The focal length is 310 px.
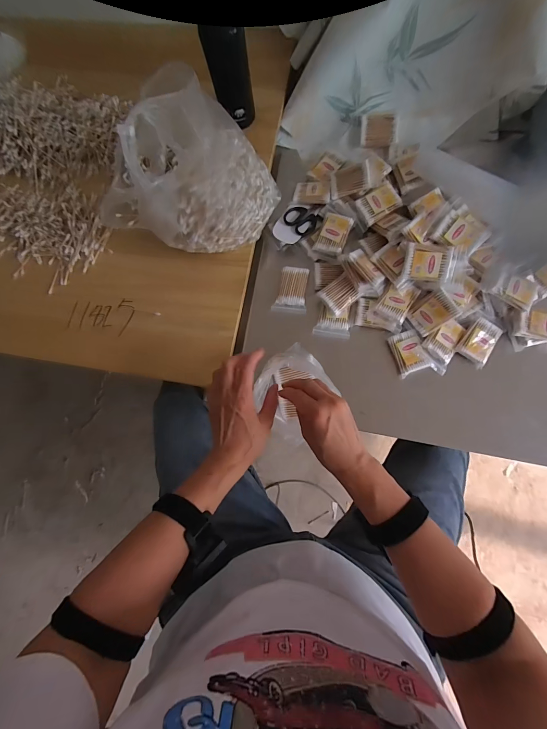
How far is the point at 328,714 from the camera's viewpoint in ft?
0.65

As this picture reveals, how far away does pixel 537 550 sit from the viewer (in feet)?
2.81

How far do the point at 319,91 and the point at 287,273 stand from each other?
354mm

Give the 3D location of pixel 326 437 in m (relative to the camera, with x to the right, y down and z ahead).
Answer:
(0.058, 0.080, 0.344)

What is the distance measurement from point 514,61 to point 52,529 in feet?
4.88

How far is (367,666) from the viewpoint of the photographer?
0.780 feet

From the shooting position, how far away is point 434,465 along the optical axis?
0.53 meters

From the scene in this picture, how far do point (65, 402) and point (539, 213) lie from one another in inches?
50.01

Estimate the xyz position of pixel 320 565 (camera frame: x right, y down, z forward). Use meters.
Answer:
(0.057, 0.243, 0.379)

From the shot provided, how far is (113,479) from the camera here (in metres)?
0.98

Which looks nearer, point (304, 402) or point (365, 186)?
point (304, 402)

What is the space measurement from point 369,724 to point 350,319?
501 millimetres

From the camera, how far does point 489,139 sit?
603 millimetres

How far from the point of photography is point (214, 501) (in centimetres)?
34.2

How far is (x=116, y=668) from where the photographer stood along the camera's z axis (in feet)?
0.85

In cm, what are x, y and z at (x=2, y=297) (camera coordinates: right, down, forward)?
(-50.1, -12.5, 58.1)

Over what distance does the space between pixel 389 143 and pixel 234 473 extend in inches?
25.81

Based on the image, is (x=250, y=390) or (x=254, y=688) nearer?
(x=254, y=688)

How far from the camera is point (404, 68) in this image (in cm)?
56.1

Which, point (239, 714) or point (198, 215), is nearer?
point (239, 714)

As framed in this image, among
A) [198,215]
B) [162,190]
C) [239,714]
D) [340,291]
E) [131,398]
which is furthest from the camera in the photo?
[131,398]

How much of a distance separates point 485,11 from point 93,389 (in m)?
1.23

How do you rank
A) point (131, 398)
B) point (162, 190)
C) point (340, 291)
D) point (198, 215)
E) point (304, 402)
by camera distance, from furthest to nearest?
point (131, 398) → point (340, 291) → point (198, 215) → point (162, 190) → point (304, 402)
